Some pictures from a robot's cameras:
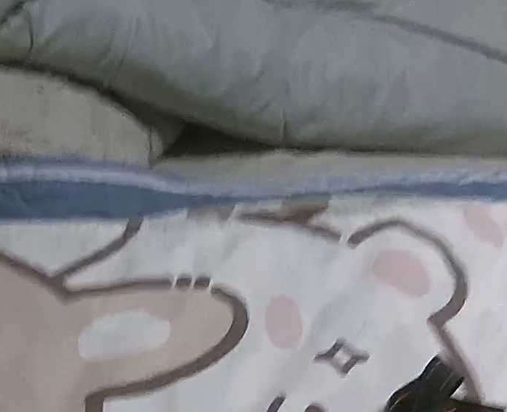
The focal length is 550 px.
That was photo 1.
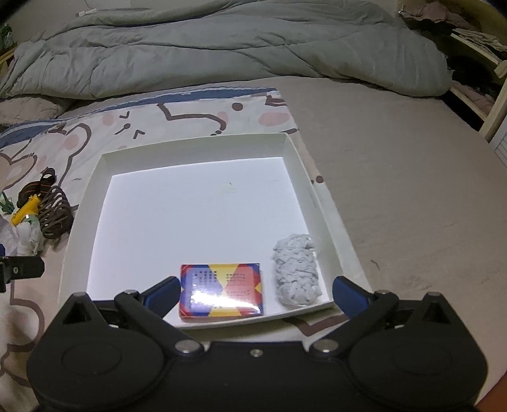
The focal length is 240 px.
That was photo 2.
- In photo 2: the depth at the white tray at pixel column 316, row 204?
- 29.3 centimeters.
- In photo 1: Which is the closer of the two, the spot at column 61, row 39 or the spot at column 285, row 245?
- The spot at column 285, row 245.
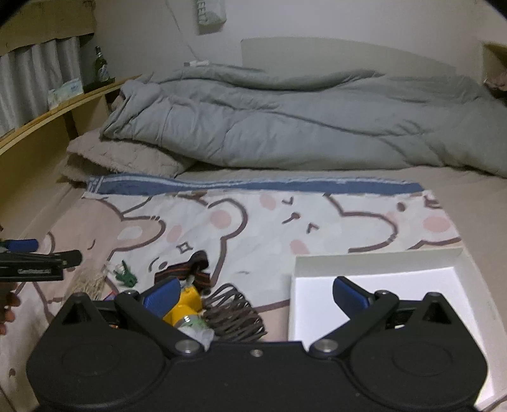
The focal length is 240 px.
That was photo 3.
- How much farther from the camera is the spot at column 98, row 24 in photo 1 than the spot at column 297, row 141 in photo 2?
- 13.1 centimeters.
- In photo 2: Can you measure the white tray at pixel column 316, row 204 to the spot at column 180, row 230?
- 18.2 centimeters.
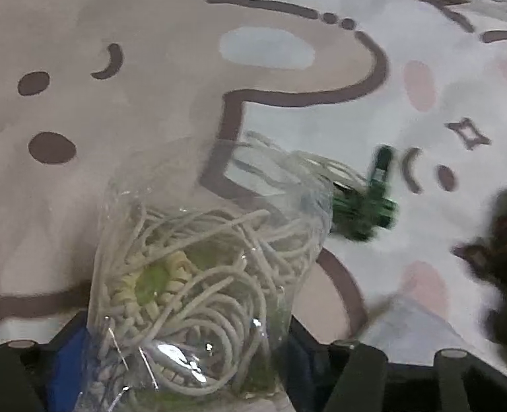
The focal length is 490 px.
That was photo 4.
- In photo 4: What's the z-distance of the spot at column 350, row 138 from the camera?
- 30.0 centimeters.
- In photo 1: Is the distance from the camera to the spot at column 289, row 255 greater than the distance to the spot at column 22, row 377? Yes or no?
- Yes.
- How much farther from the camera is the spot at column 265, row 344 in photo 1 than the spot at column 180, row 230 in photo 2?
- 7.0 centimeters.
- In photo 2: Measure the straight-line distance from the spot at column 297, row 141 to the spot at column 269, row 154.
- 5.7 centimeters.
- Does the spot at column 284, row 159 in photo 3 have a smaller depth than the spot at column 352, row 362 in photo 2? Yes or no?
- No.
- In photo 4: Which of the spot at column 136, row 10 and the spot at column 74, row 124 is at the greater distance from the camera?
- The spot at column 136, row 10.
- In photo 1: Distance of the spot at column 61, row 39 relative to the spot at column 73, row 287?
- 26.5 centimeters.
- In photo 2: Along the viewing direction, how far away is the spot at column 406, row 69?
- 63.6 centimeters.
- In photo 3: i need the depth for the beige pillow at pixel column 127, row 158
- 60.5 centimeters.
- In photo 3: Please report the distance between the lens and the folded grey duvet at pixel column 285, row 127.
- 65.5 centimeters.
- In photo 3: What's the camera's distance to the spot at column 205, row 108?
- 68.7 centimeters.
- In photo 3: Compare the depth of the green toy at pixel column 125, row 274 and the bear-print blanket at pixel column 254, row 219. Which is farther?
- The bear-print blanket.
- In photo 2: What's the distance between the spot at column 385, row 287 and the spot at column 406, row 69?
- 85.4 centimeters.
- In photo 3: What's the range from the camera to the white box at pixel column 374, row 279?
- 34.4 centimeters.
